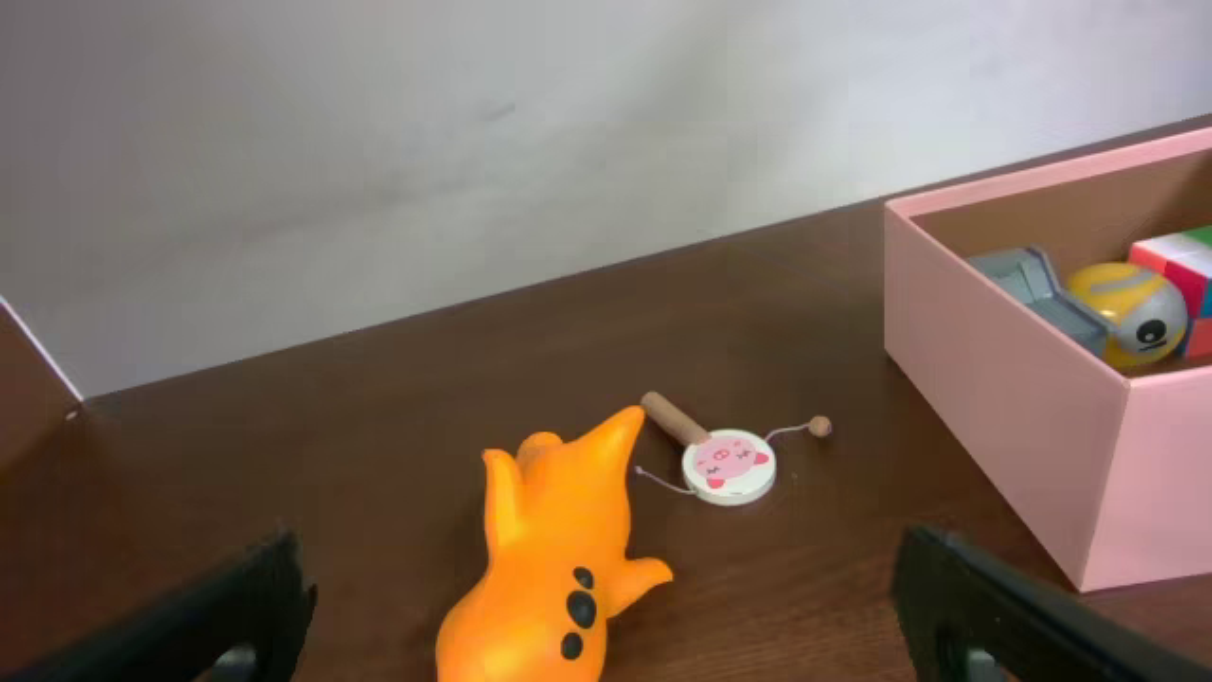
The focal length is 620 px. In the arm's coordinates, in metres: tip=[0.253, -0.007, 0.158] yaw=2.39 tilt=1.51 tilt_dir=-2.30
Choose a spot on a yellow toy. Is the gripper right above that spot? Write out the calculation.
Yellow toy: pixel (1129, 294)
Going straight down, the gripper lands: below the picture
Gap right in the picture ≈ 0.244 m
Gap up in the picture ≈ 0.217 m
Picture right, in the arm's axes = (cos(yaw), sin(yaw)) = (cos(2.39), sin(2.39)) = (-0.731, 0.683)
Picture up, in the arm's axes = (-sin(yaw), cos(yaw)) = (-0.683, -0.731)
Move = gap right * picture right + gap up * picture up = 0.244 * (-0.731, 0.683) + 0.217 * (-0.683, -0.731) = (-0.327, 0.008) m
New position = tip + move = (0.253, -0.007) + (-0.327, 0.008) = (-0.074, 0.001) m
Distance to move = sqrt((-0.327)^2 + 0.008^2) = 0.327 m
Lined up (within 0.02 m)? 0.327 >= 0.02, so no
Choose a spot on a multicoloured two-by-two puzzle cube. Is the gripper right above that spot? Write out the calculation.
Multicoloured two-by-two puzzle cube: pixel (1176, 254)
Going straight down, the gripper lands: below the picture
Gap right in the picture ≈ 0.287 m
Gap up in the picture ≈ 0.245 m
Picture right, in the arm's axes = (cos(yaw), sin(yaw)) = (cos(2.39), sin(2.39)) = (-0.731, 0.683)
Picture up, in the arm's axes = (-sin(yaw), cos(yaw)) = (-0.683, -0.731)
Move = gap right * picture right + gap up * picture up = 0.287 * (-0.731, 0.683) + 0.245 * (-0.683, -0.731) = (-0.377, 0.017) m
New position = tip + move = (0.253, -0.007) + (-0.377, 0.017) = (-0.124, 0.010) m
Distance to move = sqrt((-0.377)^2 + 0.017^2) = 0.377 m
Lined up (within 0.02 m)? 0.377 >= 0.02, so no
